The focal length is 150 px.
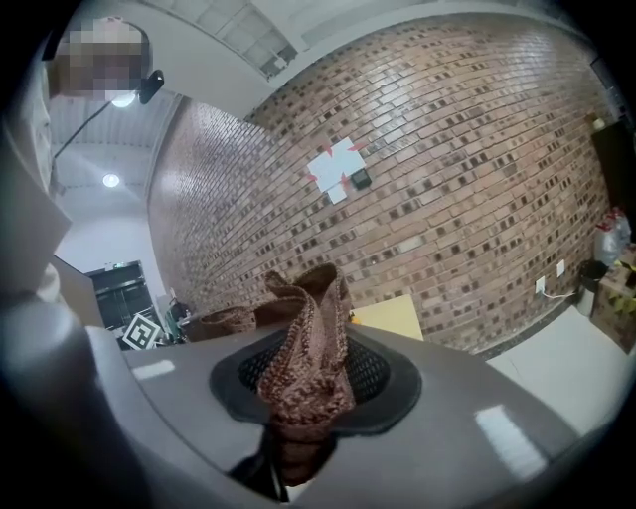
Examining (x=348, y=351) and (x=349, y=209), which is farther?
(x=349, y=209)

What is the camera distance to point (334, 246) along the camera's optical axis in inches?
35.10

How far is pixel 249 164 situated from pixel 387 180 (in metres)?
1.046

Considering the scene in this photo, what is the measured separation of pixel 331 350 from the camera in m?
0.074

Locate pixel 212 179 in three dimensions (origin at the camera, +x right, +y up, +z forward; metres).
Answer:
(-1.157, 0.743, 1.342)

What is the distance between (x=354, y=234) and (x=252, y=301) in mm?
1142

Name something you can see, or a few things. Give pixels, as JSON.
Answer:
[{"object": "bunched cloth", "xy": [303, 354]}]

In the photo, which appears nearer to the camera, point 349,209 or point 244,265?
point 349,209

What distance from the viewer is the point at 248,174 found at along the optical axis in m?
1.094

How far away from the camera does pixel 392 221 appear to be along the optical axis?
73.2cm

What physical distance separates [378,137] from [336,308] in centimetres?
91.8

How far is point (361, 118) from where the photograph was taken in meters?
0.685

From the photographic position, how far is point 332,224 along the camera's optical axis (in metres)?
0.874

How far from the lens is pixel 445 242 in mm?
628

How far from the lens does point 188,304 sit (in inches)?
96.26

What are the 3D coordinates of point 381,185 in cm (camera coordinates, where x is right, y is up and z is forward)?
(32.6, 32.9, 72.1)

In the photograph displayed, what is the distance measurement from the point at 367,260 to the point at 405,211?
1.110ft

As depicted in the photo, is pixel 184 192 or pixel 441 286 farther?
pixel 184 192
